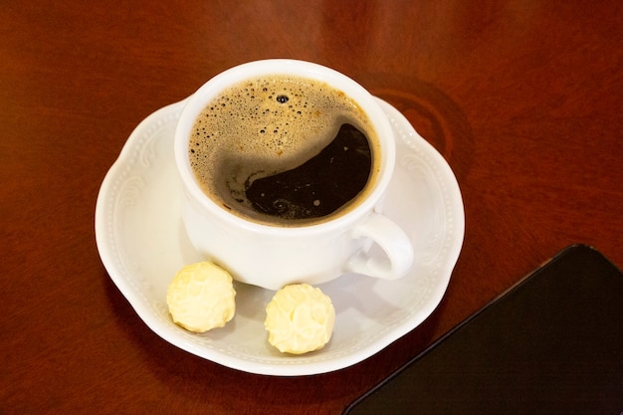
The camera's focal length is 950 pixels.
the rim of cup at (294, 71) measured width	9 centimeters
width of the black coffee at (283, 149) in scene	8 centimeters
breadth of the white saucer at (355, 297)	14 centimeters
